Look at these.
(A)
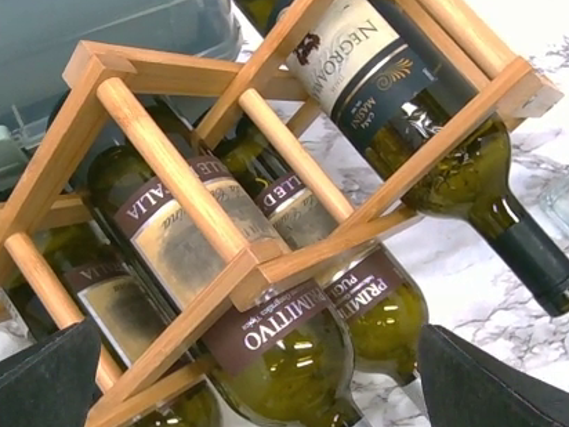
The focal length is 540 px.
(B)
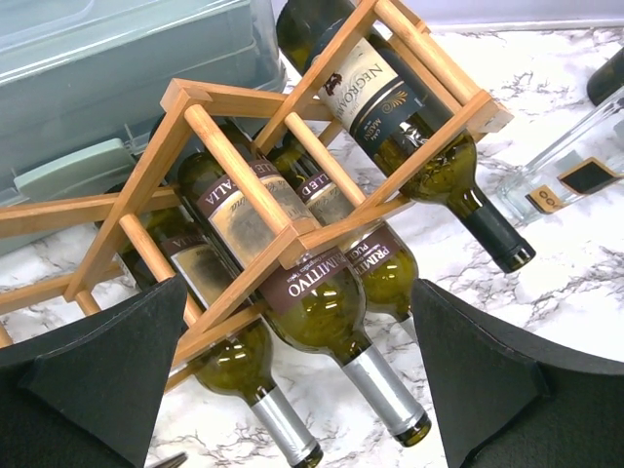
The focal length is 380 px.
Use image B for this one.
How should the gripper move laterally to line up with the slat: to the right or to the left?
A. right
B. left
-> B. left
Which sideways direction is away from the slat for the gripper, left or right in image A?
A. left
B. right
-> B. right
